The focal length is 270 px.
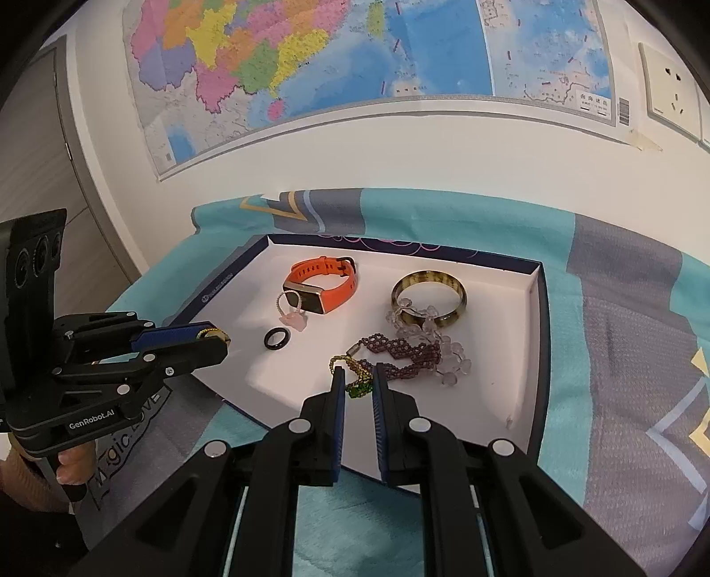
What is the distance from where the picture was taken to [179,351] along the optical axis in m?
0.128

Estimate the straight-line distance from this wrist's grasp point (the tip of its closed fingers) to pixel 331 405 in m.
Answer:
0.039

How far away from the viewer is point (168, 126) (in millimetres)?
389

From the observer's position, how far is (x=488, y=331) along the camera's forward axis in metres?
0.183

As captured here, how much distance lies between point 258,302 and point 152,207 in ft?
2.547

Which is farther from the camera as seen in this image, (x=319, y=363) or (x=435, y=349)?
(x=319, y=363)

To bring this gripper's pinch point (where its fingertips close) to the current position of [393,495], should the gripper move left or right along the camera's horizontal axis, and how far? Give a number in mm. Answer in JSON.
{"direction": "right", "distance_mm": 19}

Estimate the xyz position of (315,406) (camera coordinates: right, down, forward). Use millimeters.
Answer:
(-15, 36, 93)

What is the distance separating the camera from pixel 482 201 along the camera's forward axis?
25.6cm

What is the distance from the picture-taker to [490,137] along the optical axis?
0.212 meters

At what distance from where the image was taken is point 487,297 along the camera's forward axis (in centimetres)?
20.7

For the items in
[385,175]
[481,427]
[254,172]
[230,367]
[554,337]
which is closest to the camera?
[481,427]

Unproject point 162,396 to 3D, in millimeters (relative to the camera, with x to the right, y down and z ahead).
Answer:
(-180, 83, 195)

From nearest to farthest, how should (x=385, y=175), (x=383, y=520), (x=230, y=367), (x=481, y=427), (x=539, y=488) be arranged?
(x=539, y=488) → (x=383, y=520) → (x=481, y=427) → (x=230, y=367) → (x=385, y=175)

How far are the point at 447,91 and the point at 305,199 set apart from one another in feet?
0.780

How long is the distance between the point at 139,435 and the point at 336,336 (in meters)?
0.207

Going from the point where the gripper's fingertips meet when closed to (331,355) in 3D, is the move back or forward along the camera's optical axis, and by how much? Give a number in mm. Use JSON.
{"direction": "forward", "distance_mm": 69}

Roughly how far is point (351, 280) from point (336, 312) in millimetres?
31

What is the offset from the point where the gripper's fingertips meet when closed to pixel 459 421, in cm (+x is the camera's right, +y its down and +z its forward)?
(6.0, 3.1, 1.3)

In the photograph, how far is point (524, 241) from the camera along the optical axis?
0.809 feet

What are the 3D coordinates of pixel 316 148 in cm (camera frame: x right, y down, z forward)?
(-5.3, -21.0, 31.6)

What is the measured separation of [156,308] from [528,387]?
0.426 meters

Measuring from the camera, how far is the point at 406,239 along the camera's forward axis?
0.318 m

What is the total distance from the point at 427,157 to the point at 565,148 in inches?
6.16

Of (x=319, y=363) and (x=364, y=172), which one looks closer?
(x=319, y=363)

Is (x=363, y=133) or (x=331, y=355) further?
(x=363, y=133)

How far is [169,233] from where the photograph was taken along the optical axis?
711mm
